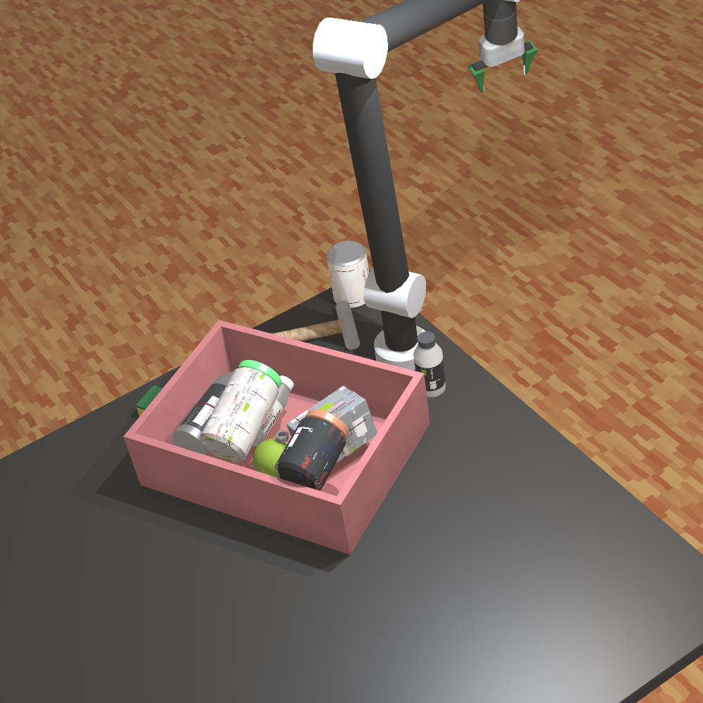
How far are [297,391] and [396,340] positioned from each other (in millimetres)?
198

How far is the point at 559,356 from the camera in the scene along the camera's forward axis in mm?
3413

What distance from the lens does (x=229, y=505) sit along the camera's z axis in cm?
206.9

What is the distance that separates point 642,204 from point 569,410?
0.888m

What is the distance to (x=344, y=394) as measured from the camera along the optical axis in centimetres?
211.0

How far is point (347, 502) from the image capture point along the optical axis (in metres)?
1.939

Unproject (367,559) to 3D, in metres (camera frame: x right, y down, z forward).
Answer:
(0.025, 0.323, 1.986)

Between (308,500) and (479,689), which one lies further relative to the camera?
(308,500)

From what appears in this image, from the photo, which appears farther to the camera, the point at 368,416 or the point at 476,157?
the point at 476,157

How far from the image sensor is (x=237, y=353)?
7.485 feet

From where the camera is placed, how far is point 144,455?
6.850 feet

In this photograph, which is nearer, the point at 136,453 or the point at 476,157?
the point at 136,453

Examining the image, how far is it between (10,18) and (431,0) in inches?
145.12

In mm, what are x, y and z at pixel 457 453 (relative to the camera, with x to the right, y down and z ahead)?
(175, 168, 2126)

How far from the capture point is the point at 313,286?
147.81 inches

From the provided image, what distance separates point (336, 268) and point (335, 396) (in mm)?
338

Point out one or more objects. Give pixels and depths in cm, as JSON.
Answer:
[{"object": "jar", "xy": [313, 450], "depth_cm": 195.3}, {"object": "can", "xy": [348, 272], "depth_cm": 236.4}]

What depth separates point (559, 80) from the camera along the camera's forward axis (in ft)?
14.456
